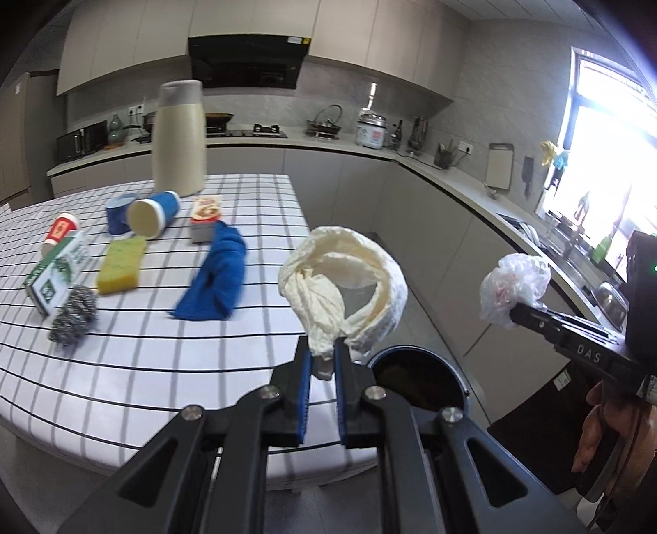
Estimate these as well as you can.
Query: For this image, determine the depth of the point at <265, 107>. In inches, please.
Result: The camera is 67.6 in from the point at <265, 107>.
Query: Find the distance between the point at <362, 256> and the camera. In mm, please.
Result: About 137 mm.
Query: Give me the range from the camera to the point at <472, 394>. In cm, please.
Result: It's roughly 111.4 cm from the lens.
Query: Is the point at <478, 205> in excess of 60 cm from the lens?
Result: yes
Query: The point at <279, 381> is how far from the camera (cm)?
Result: 8.9 cm from the camera.
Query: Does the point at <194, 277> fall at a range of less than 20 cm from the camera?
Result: no
